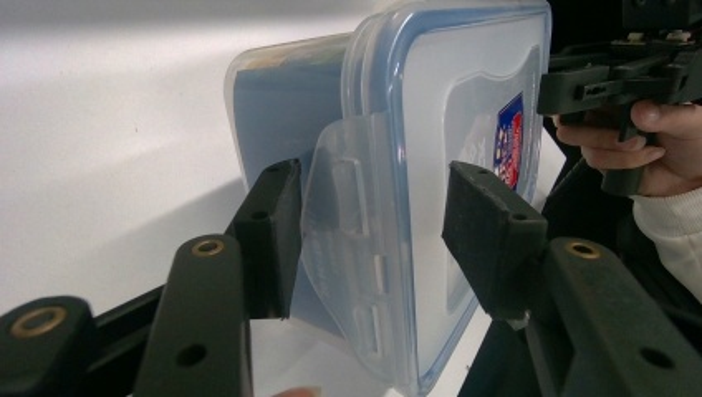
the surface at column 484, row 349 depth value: 24.7 centimeters
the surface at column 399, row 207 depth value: 9.6 centimeters
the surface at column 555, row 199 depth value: 41.6 centimeters
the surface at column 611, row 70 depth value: 20.3 centimeters
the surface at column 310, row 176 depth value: 11.2 centimeters
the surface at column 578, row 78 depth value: 19.7 centimeters
